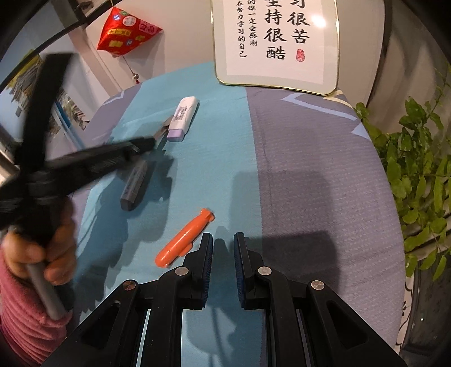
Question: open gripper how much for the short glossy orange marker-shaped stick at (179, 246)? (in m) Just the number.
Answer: 0.017

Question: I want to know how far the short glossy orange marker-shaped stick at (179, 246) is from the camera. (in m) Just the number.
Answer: 0.141

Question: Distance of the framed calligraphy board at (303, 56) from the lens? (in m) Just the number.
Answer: 0.170

